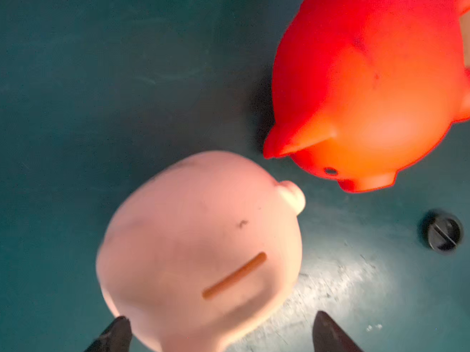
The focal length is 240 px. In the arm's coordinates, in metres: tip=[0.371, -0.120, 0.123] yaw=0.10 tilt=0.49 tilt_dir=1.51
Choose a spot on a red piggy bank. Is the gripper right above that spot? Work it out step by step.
Red piggy bank: pixel (376, 84)
Going straight down, the gripper lands at: (218, 300)
Error right in the picture ≈ 0.077 m
Error up in the picture ≈ 0.091 m
Picture right, in the arm's axes = (cos(yaw), sin(yaw)) = (cos(0.10), sin(0.10)) = (0.995, 0.100)
Picture up, in the arm's axes = (-sin(yaw), cos(yaw)) = (-0.100, 0.995)
Move = error right × picture right + error up × picture up = 0.077 × (0.995, 0.100) + 0.091 × (-0.100, 0.995) = (0.068, 0.098) m
Target = tip + move = (0.371, -0.120) + (0.068, 0.098) = (0.439, -0.022) m
Length of the move = √(0.068² + 0.098²) = 0.119 m
Lined up (within 0.02 m)? 0.119 ≥ 0.02, so no
